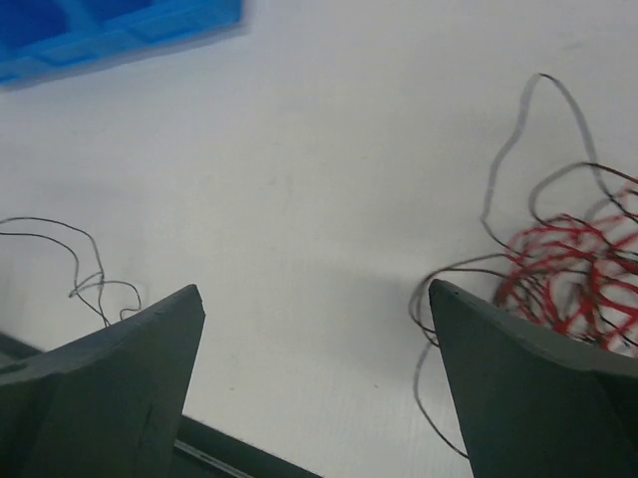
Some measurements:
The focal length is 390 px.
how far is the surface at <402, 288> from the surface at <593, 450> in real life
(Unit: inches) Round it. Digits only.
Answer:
9
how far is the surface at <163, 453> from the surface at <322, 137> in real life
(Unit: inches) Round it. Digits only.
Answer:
11
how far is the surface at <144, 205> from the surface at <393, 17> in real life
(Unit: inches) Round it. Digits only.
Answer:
12
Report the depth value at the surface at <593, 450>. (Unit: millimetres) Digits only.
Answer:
64
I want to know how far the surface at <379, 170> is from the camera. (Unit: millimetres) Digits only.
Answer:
310
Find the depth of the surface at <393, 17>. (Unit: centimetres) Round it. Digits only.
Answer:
32
